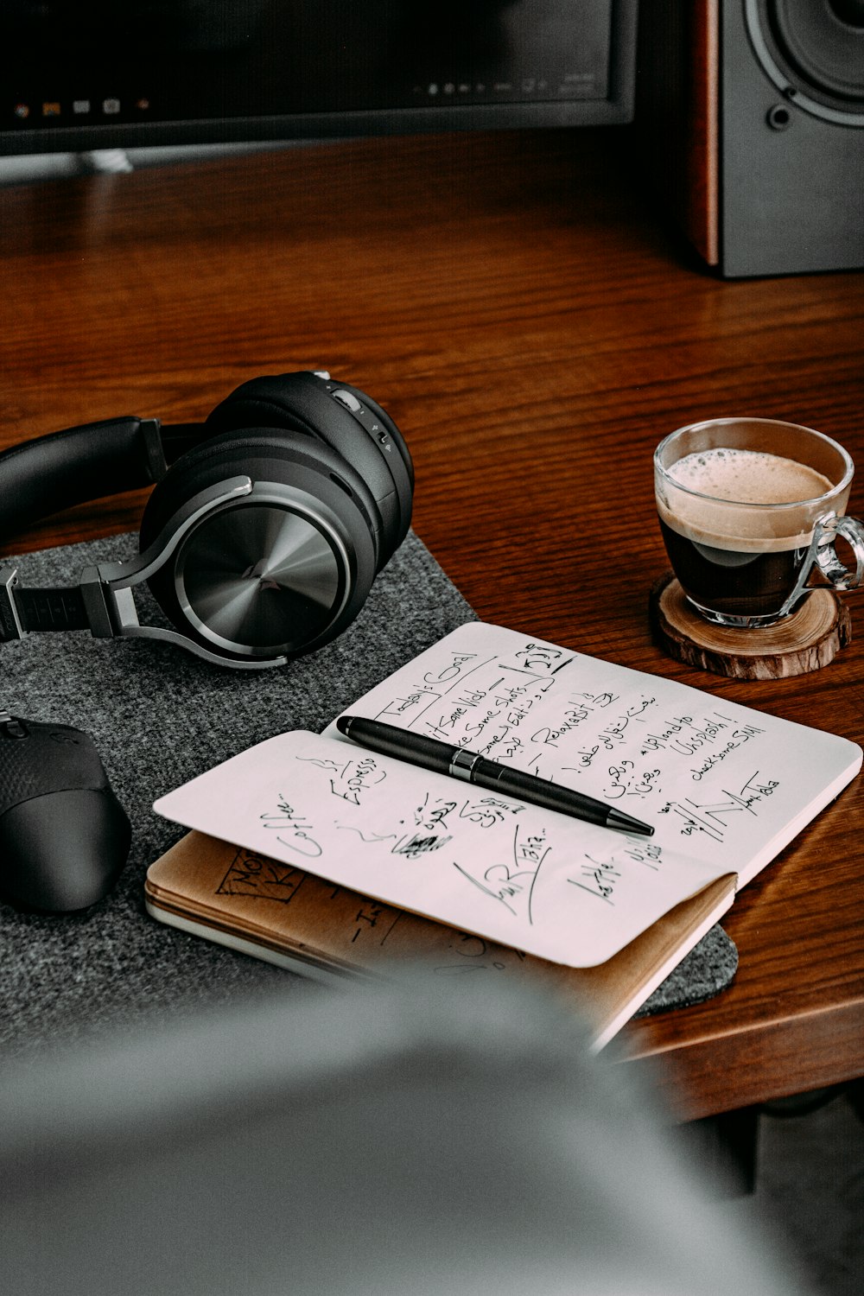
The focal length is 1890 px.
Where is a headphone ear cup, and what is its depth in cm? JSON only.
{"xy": [262, 546], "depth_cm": 76.9}
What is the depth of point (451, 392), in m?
1.039
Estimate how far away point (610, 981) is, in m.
0.640
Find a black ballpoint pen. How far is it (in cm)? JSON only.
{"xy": [483, 772], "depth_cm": 71.5}
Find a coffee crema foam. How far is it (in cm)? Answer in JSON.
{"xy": [746, 492], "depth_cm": 82.2}
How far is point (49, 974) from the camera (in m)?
0.663
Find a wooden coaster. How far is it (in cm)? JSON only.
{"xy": [750, 644], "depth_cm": 80.6}
